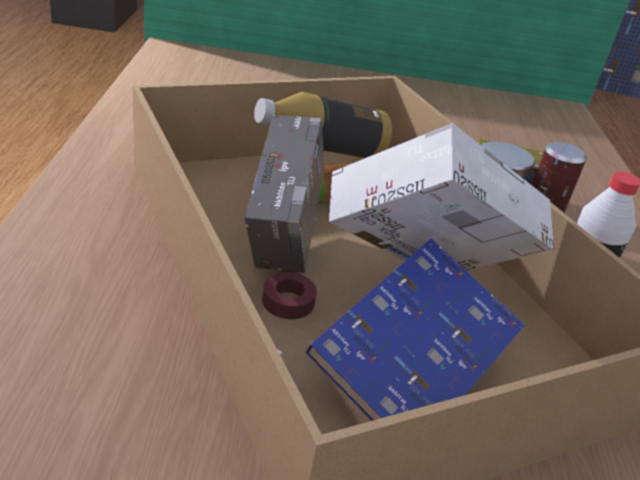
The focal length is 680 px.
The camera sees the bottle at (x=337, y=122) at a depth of 85cm.
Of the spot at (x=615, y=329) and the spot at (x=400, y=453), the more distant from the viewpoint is the spot at (x=615, y=329).
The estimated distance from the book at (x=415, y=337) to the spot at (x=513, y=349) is 16cm.
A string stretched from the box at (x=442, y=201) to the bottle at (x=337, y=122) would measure 25cm.
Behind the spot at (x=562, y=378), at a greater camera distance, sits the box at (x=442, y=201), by 10cm.
